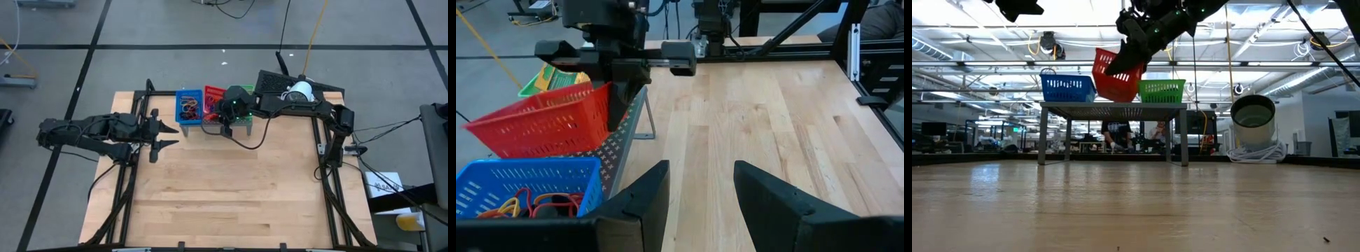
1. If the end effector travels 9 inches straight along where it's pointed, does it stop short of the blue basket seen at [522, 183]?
Nope.
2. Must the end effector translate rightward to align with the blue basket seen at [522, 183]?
Nope.
